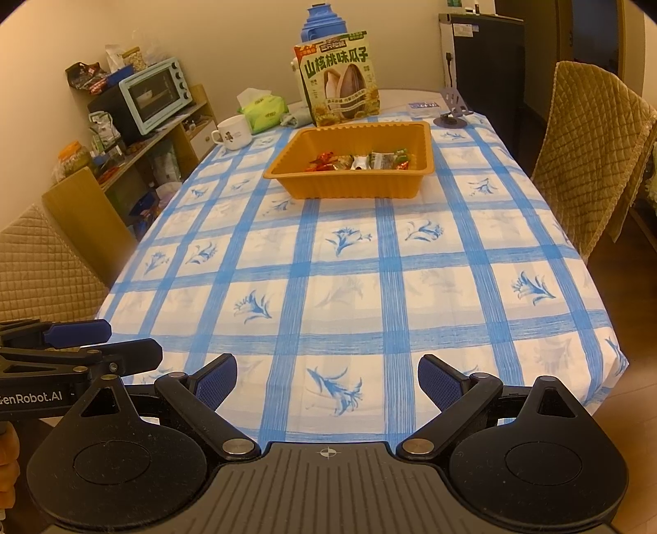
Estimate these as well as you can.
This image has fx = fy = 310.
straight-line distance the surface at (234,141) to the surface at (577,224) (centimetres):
106.7
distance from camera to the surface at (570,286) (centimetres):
30.5
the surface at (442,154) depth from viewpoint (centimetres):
55.4
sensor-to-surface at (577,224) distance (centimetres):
71.8
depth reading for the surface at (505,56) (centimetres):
76.1
